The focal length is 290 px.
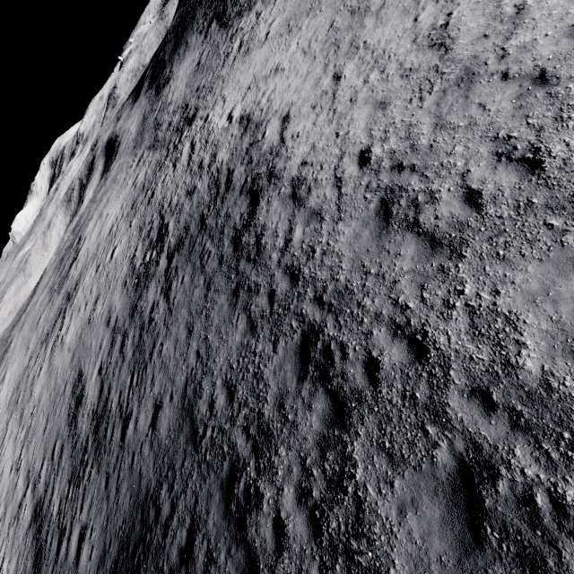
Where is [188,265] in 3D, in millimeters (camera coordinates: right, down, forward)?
(-4895, -1051, 14305)

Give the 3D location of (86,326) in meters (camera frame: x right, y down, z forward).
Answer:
(-15.79, 3.14, 22.61)

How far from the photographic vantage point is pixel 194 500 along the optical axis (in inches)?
337

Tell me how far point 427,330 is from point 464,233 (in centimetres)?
213

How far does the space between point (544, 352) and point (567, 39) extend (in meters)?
6.78

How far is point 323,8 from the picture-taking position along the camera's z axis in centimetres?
1639

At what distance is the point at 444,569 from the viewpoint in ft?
14.0

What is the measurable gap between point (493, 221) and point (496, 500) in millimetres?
4656

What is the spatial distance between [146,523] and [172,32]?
249 ft

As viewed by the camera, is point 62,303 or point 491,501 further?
point 62,303

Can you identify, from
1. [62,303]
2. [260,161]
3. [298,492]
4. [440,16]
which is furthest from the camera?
[62,303]

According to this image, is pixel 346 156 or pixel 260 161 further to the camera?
pixel 260 161

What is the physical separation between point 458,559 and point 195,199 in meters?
17.7

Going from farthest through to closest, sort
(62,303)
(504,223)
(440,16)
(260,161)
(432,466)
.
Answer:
(62,303), (260,161), (440,16), (504,223), (432,466)

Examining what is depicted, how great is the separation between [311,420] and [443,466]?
281cm

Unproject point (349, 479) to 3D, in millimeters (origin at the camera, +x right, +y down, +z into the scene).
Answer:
(1228, 3789, 5652)

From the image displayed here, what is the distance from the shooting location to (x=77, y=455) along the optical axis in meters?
16.4

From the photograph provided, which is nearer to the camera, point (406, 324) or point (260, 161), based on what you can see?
point (406, 324)

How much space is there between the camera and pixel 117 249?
2453 cm

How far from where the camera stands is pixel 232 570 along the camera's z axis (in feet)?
22.4

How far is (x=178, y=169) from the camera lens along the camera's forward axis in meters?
22.3

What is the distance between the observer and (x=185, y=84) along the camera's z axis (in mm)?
35656

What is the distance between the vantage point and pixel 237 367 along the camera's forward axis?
9164mm
